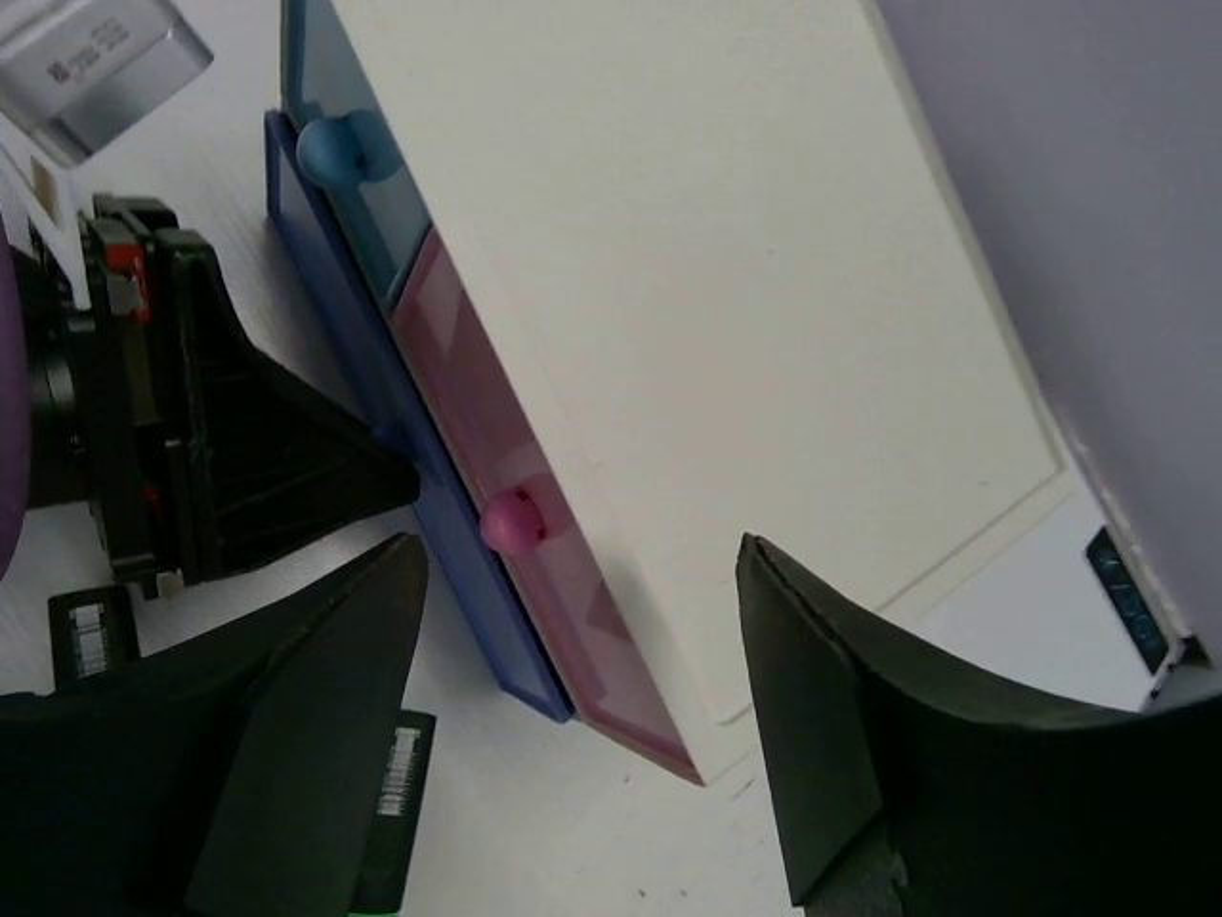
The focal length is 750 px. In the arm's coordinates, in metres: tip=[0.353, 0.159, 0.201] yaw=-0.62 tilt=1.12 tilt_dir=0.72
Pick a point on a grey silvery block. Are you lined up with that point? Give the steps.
Grey silvery block: pixel (94, 67)
Spot straight below the gripper: (536, 559)
Offset right in the image: about -0.098 m
Offset up in the image: about 0.098 m
Image right, in the arm's axes = (cos(yaw), sin(yaw)) = (cos(-0.62), sin(-0.62)) = (0.814, -0.581)
Image up, in the arm's axes = (-sin(yaw), cos(yaw)) = (0.581, 0.814)
Move = offset right * image right + offset up * image up = -0.098 * (0.814, -0.581) + 0.098 * (0.581, 0.814) = (-0.023, 0.137) m
New position = tip + move = (0.353, 0.159) + (-0.023, 0.137) = (0.330, 0.296) m
Length of the move = sqrt((-0.023)^2 + 0.137^2) = 0.139 m
Lined up (within 0.02 m)? 0.139 >= 0.02, so no
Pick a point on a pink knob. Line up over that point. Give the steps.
Pink knob: pixel (510, 520)
Spot straight below the gripper: (536, 559)
Offset right in the image: about 0.004 m
Offset up in the image: about 0.013 m
Image right, in the arm's axes = (cos(yaw), sin(yaw)) = (cos(-0.62), sin(-0.62)) = (0.814, -0.581)
Image up, in the arm's axes = (-sin(yaw), cos(yaw)) = (0.581, 0.814)
Move = offset right * image right + offset up * image up = 0.004 * (0.814, -0.581) + 0.013 * (0.581, 0.814) = (0.011, 0.008) m
New position = tip + move = (0.353, 0.159) + (0.011, 0.008) = (0.364, 0.167) m
Length of the move = sqrt(0.011^2 + 0.008^2) = 0.014 m
Lined up before moving (within 0.02 m)? 0.014 < 0.02, so yes
